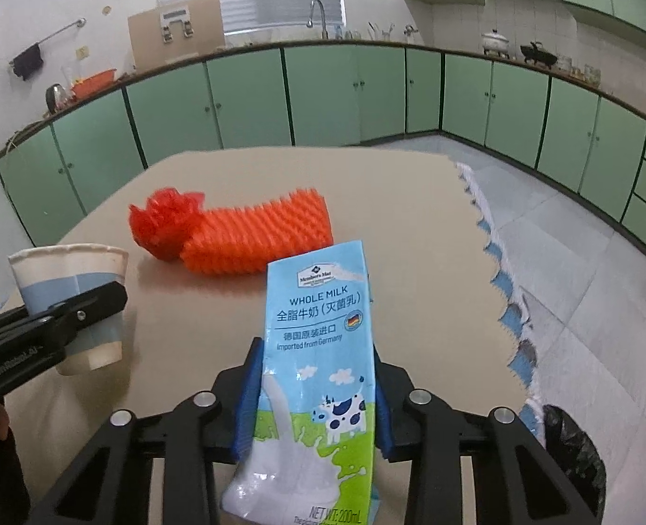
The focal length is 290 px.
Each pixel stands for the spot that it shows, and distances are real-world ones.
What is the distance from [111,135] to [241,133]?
737mm

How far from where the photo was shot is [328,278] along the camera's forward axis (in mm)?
124

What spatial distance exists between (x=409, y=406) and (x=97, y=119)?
165.9cm

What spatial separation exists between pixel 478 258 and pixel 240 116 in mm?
1559

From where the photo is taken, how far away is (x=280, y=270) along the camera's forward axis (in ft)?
0.448

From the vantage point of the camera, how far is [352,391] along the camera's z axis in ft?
0.303

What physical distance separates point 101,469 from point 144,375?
0.408 feet

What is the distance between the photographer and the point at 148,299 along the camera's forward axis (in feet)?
0.682

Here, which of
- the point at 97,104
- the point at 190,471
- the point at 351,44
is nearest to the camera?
the point at 190,471

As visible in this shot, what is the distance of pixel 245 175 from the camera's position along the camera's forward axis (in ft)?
1.249

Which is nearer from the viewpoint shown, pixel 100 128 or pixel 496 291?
pixel 496 291

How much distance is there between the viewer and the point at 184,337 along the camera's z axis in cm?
17.8

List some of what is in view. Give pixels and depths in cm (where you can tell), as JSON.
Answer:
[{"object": "tiled floor", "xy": [594, 240]}, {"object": "light-blue whole milk carton", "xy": [318, 363], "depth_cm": 10.4}, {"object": "black bag", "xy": [575, 453]}]

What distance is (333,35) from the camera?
1.773 metres

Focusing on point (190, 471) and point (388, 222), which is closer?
point (190, 471)

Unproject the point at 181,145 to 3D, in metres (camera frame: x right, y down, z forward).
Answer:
(-0.757, -0.637, 1.336)

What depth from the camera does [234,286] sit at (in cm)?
21.2

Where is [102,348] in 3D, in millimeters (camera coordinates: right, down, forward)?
(-132, 51, 131)
